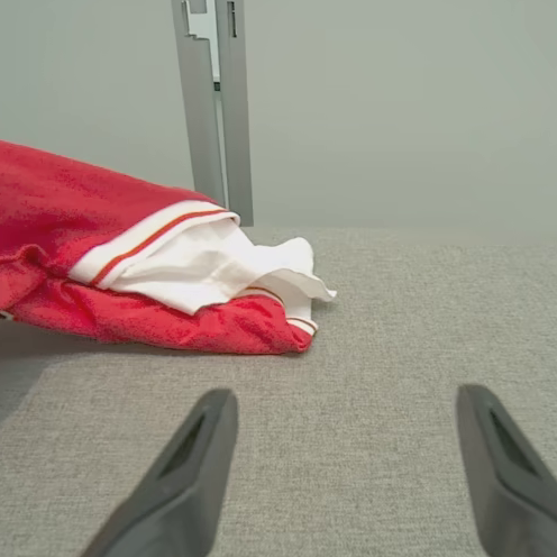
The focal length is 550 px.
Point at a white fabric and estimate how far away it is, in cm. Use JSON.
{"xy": [183, 258], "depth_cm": 28.6}
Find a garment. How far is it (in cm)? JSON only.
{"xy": [79, 250], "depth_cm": 27.3}
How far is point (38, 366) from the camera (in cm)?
27.4
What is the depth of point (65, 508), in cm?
21.0
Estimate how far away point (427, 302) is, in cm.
34.7
